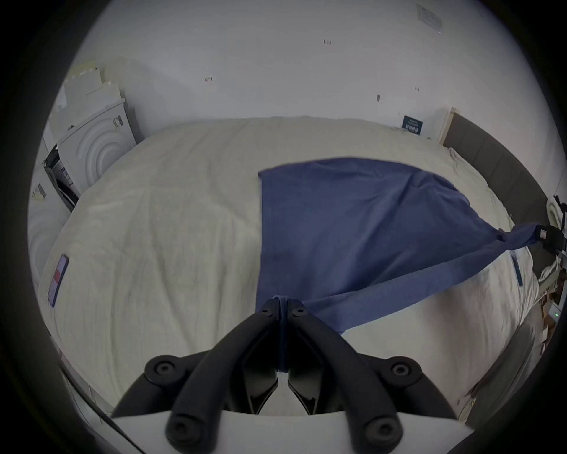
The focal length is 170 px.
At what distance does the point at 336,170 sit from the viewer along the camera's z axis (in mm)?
368

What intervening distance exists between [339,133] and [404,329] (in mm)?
676

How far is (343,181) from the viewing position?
343 millimetres

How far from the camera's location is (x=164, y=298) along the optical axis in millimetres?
186

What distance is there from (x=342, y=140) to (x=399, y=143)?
322 millimetres

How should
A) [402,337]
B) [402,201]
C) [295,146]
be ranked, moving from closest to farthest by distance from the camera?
[402,337]
[402,201]
[295,146]

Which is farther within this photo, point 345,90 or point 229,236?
point 345,90

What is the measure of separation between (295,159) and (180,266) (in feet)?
1.174

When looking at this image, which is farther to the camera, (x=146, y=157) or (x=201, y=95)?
(x=201, y=95)

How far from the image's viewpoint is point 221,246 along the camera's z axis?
0.810 feet

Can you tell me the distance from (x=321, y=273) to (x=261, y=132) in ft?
1.847

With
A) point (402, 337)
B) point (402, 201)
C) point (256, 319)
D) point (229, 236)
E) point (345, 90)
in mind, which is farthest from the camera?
point (345, 90)

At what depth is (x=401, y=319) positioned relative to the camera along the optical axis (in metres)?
0.173

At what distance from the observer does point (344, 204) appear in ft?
0.978

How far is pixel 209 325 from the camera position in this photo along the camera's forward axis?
0.566 ft

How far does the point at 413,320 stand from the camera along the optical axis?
0.168 metres

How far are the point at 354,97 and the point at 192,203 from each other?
3.303ft

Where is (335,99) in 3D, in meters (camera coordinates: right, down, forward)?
(0.292, -0.730, 0.742)

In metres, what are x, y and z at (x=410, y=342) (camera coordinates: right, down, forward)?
(0.171, 0.156, 0.148)

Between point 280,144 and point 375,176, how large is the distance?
0.294m

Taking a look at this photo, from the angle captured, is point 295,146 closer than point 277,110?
Yes

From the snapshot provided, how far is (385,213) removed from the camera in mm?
280

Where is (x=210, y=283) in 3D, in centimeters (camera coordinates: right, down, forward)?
(-10.1, 7.6, 20.9)
